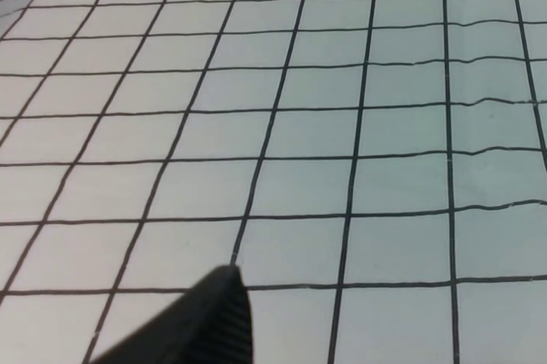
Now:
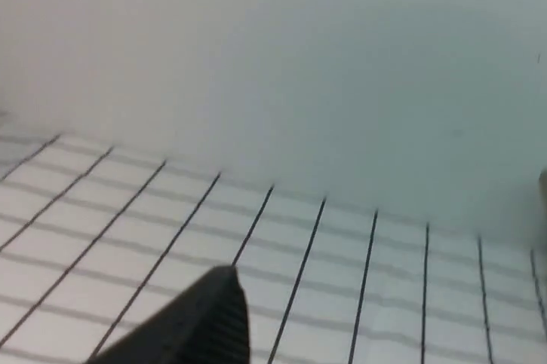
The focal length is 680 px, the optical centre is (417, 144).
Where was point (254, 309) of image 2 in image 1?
[336, 30]
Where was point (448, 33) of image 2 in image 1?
out of view
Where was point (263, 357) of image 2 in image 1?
[356, 70]
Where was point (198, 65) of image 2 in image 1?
out of view
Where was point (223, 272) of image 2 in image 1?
on the gripper
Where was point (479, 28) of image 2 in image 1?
out of view
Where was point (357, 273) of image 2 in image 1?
out of view
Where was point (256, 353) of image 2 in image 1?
[348, 68]
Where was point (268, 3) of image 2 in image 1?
out of view
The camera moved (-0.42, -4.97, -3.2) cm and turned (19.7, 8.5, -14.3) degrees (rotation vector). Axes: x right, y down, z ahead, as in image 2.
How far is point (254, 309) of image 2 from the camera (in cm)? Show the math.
Match in image 1: (336, 30)
Lens distortion: small
With the camera's turn undone = (336, 30) rotated by (-19.7, -8.5, 14.3) degrees = (234, 234)
Disparity in y = 234 - 309 = -75 px
Pixels from centre = 234 - 144 = 90 px
Depth = (focal length · move down - pixels from centre · move ahead) / disparity = (680 · (-4.97) - 90 · (-3.2)) / (-75) = (-3379.6 - (-288)) / (-75) = -3091.6 / (-75) = 41.2 cm
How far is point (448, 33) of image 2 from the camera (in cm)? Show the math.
Match in image 1: out of view, so can't triangulate
Depth by eye ≈ 54.3 cm
